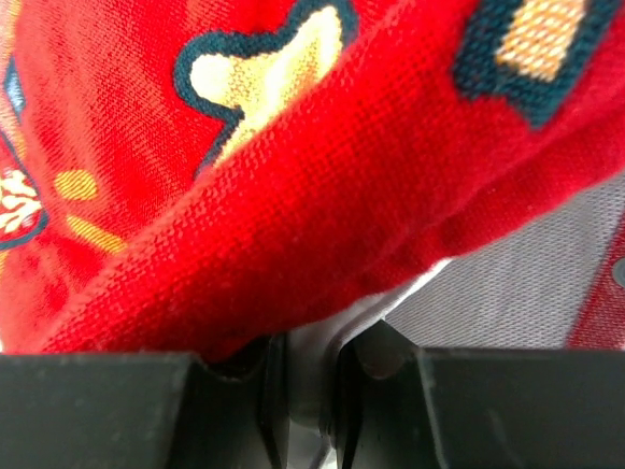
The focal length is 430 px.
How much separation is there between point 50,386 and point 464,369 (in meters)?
0.03

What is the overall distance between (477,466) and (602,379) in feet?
0.04

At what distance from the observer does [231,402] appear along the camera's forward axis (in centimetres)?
4.8

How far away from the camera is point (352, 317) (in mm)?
90

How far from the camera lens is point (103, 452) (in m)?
0.03

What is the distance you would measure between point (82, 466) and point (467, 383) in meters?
0.03

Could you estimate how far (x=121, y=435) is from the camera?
0.03 metres

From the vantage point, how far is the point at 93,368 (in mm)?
34

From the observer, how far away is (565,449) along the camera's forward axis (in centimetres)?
3.0

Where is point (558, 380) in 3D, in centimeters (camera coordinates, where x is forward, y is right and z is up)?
(3.3, 1.9, -1.1)

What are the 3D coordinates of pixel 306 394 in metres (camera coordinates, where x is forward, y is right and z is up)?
(0.096, -0.001, -0.036)

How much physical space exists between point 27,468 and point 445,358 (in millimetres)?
32

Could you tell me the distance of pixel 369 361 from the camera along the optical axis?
0.07m

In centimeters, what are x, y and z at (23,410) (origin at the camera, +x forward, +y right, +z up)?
(3.2, -2.2, -1.3)

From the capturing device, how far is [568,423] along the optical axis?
0.03 m

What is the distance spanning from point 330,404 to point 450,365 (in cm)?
7.1

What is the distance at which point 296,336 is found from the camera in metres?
0.09
